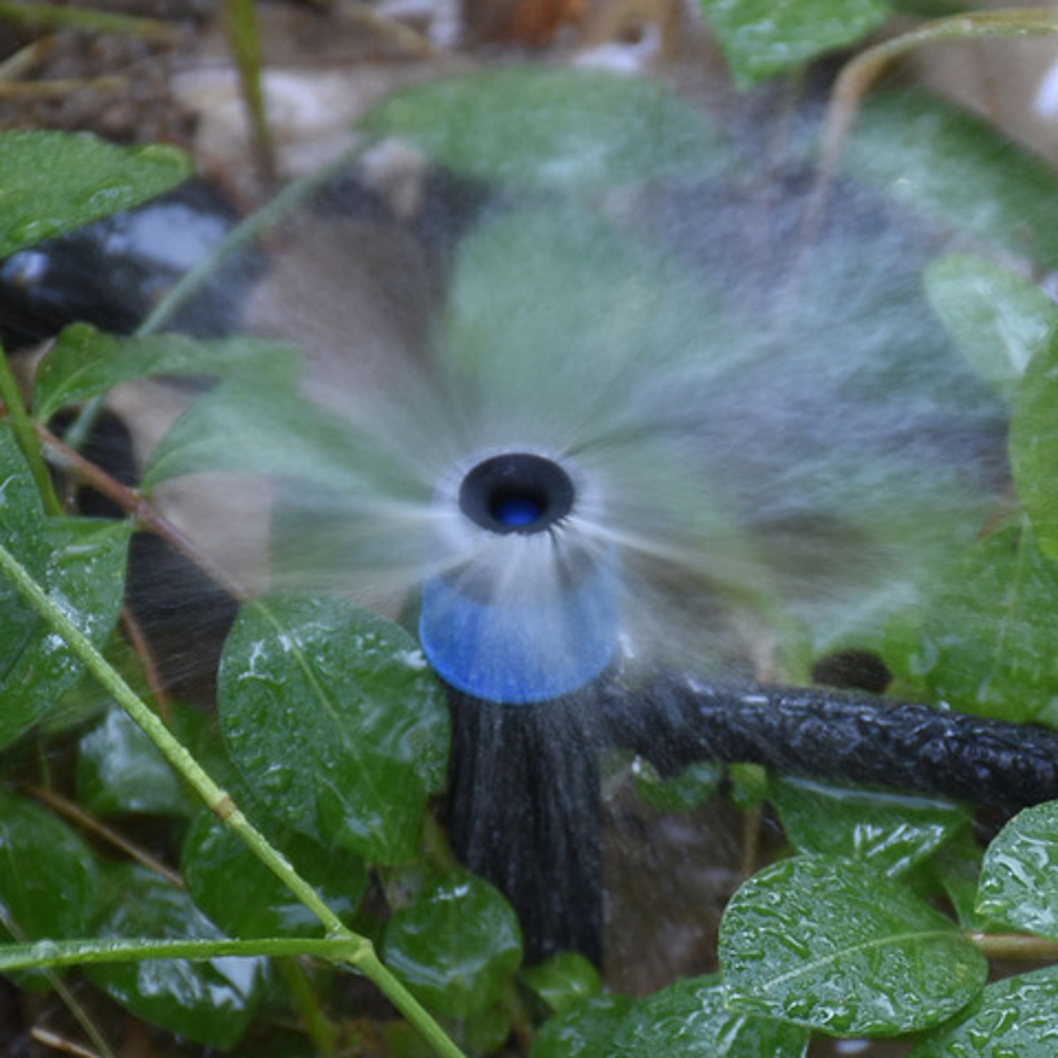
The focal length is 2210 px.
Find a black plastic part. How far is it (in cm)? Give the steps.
Location: (532, 814)
Edge pixels: (503, 706), (567, 948)
Apparent size = sqrt((567 - 503)^2 + (948 - 706)^2) = 250 px
True size: about 3.3 cm
Distance = focal length * true size / apparent size = 2210 * 3.3 / 250 = 29.2 cm
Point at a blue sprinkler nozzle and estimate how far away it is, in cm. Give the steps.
Location: (519, 585)
Edge pixels: (512, 452), (525, 704)
Apparent size = sqrt((525 - 512)^2 + (704 - 452)^2) = 252 px
True size: about 3.2 cm
Distance = focal length * true size / apparent size = 2210 * 3.2 / 252 = 28.1 cm
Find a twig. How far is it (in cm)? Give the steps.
Location: (137, 510)
Edge pixels: (36, 428), (247, 596)
Apparent size = sqrt((247 - 36)^2 + (596 - 428)^2) = 270 px
True size: about 3.4 cm
Distance = focal length * true size / apparent size = 2210 * 3.4 / 270 = 27.8 cm
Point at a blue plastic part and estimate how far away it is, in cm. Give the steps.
Location: (521, 638)
Edge pixels: (424, 646), (618, 629)
Apparent size = sqrt((618 - 424)^2 + (646 - 629)^2) = 195 px
True size: about 2.4 cm
Distance = focal length * true size / apparent size = 2210 * 2.4 / 195 = 27.2 cm
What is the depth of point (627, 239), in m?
0.340
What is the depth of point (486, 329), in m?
0.328
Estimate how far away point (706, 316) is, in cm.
34.1
